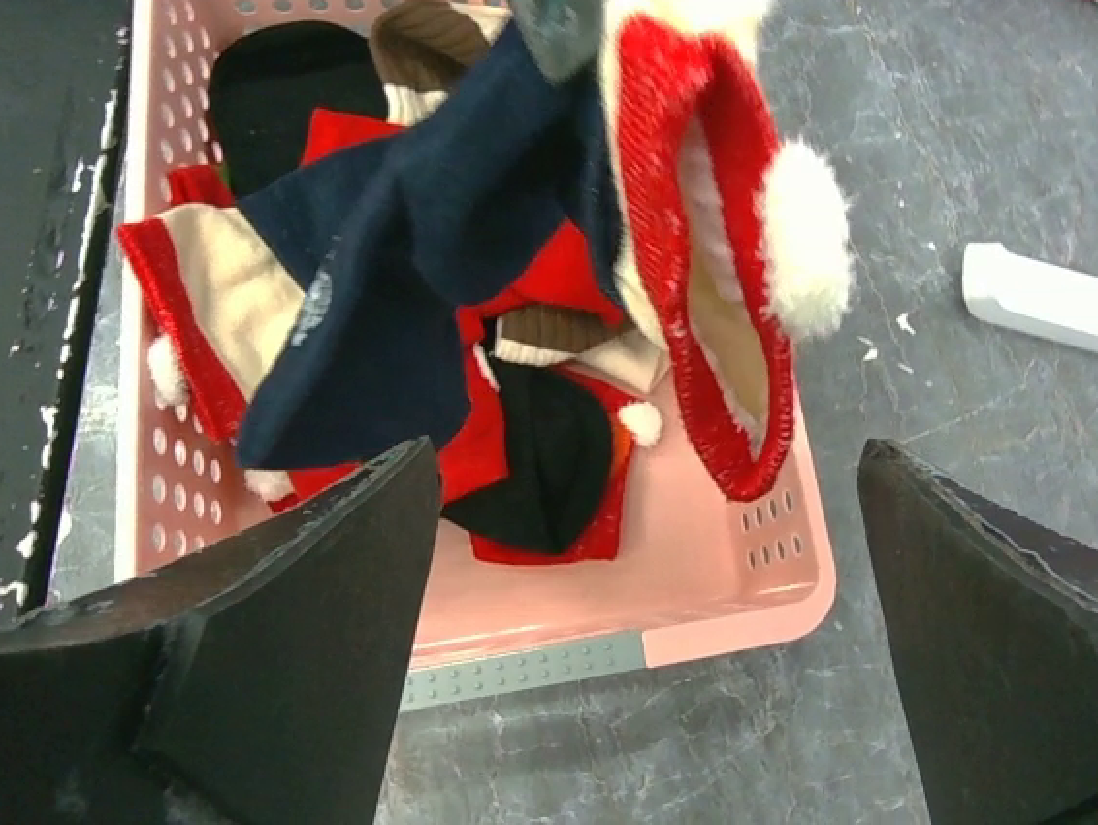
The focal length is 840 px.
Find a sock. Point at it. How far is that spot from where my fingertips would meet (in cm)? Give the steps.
Where the fingertips would meet: pixel (648, 456), depth ≈ 15.0 cm
Sock: pixel (293, 68), depth ≈ 35.3 cm
Ahead = object depth - fingertip depth = 35.3 - 15.0 = 20.3 cm
Right of the fingertips ≈ -15.2 cm
Down from the fingertips ≈ -14.1 cm
Total distance = √(ahead² + right² + down²) = √(20.3² + (-15.2)² + (-14.1)²) = 29.0 cm
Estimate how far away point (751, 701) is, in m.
0.33
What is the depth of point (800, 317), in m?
0.11
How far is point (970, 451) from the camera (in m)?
0.38
